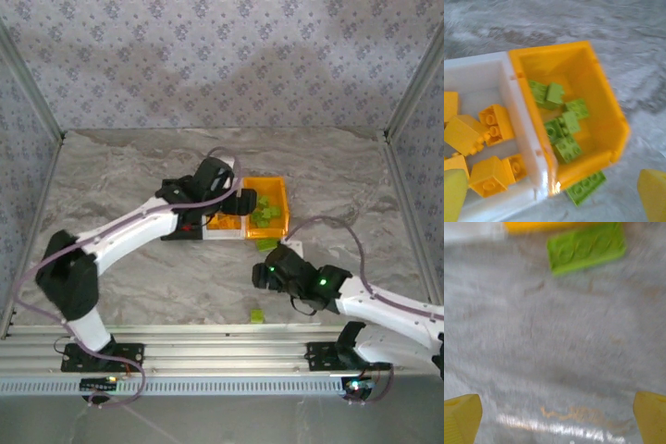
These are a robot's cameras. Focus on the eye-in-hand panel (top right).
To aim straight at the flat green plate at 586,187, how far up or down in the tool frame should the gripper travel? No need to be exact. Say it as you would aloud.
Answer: fourteen centimetres down
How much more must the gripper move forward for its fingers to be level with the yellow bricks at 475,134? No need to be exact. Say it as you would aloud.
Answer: ten centimetres
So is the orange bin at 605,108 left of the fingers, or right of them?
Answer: right
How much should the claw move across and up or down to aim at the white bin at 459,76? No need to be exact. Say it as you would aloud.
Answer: eleven centimetres left, then two centimetres up
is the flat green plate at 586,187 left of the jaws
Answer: no
